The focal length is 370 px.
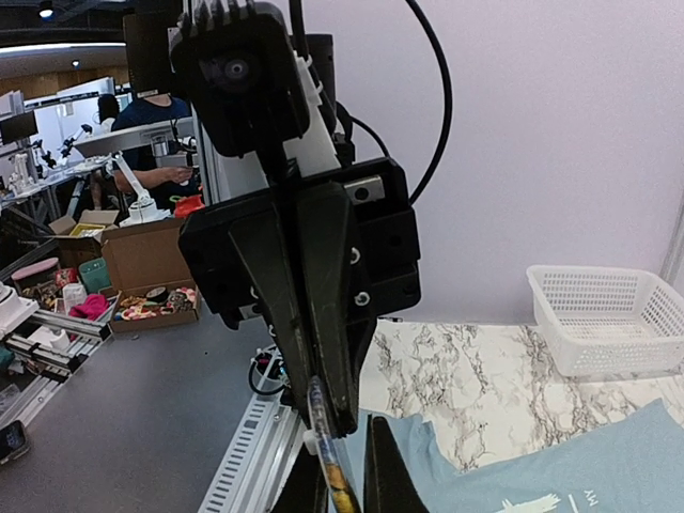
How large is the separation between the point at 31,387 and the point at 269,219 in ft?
2.400

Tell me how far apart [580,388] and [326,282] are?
0.602 m

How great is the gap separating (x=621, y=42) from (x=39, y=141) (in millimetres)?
3854

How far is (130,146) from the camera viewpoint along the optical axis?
83.8 cm

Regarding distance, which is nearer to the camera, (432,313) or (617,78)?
(617,78)

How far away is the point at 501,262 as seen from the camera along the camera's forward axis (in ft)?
2.284

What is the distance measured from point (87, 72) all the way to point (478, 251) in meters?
5.465

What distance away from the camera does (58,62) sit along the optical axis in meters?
3.571

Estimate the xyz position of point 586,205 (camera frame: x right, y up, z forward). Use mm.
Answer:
(503, 96, 610)

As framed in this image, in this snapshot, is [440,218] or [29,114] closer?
[440,218]

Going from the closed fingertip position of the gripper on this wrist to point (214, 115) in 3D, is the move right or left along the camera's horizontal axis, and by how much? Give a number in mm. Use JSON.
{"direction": "left", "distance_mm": 41}

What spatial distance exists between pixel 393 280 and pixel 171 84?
0.806m

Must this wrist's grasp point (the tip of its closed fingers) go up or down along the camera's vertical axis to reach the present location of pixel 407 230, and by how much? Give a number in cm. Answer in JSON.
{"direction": "up", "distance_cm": 6.2}

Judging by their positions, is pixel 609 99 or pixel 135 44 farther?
pixel 135 44

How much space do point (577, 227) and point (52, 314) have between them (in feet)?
3.894

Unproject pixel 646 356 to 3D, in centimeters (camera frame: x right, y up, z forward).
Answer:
(53.6, -17.5, 45.4)

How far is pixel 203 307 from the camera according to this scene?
0.775 m

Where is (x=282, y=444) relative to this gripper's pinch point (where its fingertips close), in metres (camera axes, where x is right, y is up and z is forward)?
(-0.071, -0.210, 0.366)

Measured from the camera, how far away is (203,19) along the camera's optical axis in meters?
0.086

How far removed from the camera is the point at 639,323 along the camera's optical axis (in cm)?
61.2

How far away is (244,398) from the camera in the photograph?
0.539 m

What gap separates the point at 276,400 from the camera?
0.534 metres

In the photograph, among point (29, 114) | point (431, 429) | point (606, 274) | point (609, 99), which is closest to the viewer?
point (431, 429)

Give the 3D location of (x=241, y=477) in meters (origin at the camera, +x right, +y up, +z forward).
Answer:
(-0.119, -0.289, 0.408)

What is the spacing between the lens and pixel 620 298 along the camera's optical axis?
0.646m

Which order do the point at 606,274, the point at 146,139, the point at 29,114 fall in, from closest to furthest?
1. the point at 606,274
2. the point at 146,139
3. the point at 29,114

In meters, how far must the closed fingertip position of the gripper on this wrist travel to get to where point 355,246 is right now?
0.070
